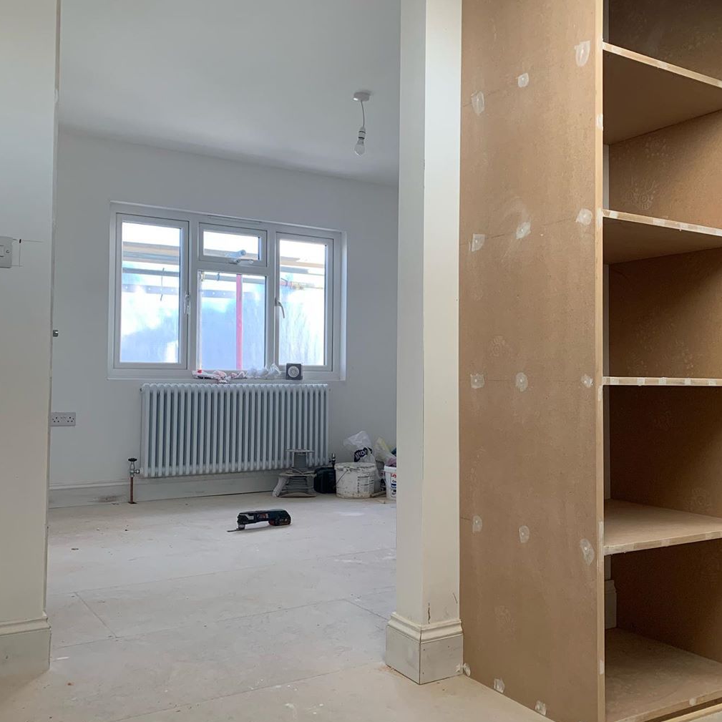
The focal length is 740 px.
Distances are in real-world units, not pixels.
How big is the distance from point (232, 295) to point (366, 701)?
4.16 metres

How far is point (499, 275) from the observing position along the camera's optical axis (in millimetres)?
1996

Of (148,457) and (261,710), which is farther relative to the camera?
(148,457)

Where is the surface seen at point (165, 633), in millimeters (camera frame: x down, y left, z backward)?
(913, 654, -2487)

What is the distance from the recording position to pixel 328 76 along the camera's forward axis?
4001 mm

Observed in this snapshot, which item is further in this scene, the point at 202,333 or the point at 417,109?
the point at 202,333

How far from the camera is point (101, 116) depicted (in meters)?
4.65

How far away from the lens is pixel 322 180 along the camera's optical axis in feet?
19.6

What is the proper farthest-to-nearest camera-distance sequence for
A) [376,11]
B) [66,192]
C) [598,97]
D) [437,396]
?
[66,192], [376,11], [437,396], [598,97]

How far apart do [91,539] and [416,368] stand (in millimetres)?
2589

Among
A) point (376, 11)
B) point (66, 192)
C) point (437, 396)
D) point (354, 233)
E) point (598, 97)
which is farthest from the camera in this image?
point (354, 233)

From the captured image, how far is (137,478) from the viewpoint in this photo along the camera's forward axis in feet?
17.0

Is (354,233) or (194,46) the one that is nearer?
(194,46)

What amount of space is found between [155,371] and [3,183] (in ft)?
10.9

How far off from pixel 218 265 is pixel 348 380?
142 centimetres

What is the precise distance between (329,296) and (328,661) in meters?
4.21

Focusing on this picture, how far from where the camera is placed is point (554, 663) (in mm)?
1780

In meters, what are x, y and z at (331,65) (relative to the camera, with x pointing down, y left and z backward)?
(-1.56, 0.15, -3.86)

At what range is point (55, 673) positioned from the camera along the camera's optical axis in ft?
6.97

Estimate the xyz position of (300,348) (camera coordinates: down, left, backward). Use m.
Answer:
(-0.11, 0.50, -6.02)

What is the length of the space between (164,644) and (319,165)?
4125 mm

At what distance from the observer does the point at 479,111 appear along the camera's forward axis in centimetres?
209

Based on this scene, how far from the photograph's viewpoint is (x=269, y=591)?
2.99 meters
